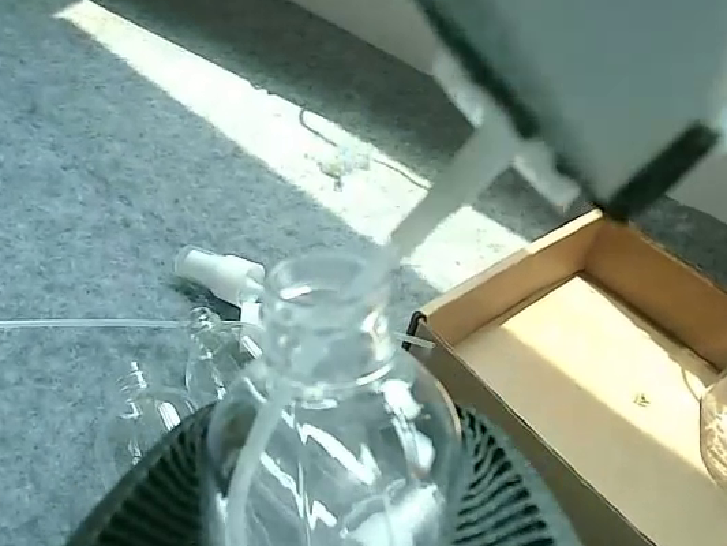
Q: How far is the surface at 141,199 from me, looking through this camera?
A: 34.8 cm
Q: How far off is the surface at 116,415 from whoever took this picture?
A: 24.8 cm
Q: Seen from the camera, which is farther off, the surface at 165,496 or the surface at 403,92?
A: The surface at 403,92
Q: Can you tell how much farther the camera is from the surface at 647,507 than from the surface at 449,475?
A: 15.5 cm
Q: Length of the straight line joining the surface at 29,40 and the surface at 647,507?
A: 49.5 cm
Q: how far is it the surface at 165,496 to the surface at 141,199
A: 28.3 cm
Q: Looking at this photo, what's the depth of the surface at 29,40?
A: 45.7 cm
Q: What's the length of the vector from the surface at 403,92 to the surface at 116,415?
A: 34.4 cm
